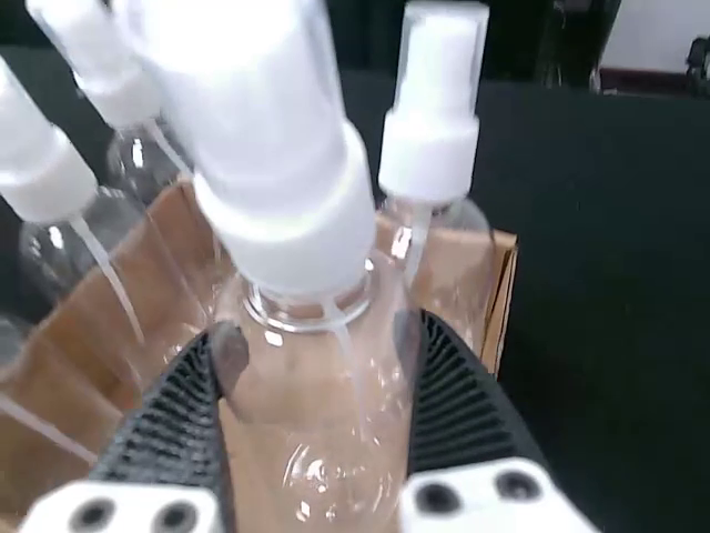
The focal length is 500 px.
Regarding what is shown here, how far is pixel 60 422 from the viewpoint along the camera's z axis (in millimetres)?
164

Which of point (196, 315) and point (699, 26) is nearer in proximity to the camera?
point (196, 315)

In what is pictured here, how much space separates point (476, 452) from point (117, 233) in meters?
0.12

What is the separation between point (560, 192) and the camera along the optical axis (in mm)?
275

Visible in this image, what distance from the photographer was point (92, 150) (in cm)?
33.0

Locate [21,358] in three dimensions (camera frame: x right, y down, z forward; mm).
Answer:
(-96, 29, 149)

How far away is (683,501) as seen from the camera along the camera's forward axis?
17.3cm

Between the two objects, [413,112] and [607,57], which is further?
[607,57]

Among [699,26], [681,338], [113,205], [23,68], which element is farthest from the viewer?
[699,26]

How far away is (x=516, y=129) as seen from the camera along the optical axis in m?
0.31

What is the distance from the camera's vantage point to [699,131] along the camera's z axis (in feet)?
0.98

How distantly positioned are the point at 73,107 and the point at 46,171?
0.920ft

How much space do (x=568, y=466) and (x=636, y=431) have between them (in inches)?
1.23

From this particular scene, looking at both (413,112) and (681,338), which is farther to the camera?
(681,338)

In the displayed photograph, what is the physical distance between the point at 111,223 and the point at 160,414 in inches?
3.21

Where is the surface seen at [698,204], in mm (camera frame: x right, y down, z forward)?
(183, -29, 263)

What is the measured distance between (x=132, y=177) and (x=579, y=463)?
0.626 ft

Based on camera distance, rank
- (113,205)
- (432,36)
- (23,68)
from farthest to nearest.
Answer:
(23,68) → (113,205) → (432,36)

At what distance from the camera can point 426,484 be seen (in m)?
0.08

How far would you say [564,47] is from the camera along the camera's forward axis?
1.39 m

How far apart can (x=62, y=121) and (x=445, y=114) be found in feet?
1.09

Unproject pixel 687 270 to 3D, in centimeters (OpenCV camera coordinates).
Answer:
(15.9, 0.5, 23.6)

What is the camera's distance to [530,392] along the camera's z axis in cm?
20.3
